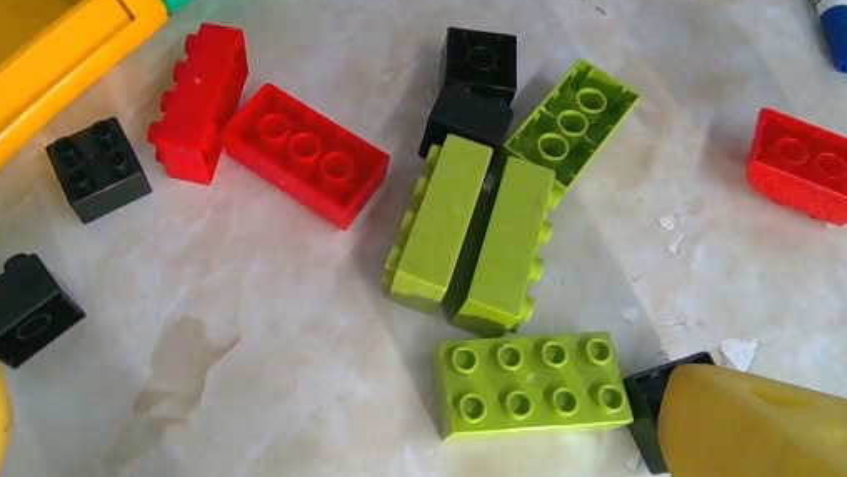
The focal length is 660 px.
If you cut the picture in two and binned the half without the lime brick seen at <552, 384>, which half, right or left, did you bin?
Left.

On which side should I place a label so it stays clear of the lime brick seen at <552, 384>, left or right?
Left.

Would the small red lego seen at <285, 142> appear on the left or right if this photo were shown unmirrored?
Left.

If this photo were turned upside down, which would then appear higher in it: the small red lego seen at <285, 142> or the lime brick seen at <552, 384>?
The lime brick.

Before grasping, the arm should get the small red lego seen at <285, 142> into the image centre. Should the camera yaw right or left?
Left.

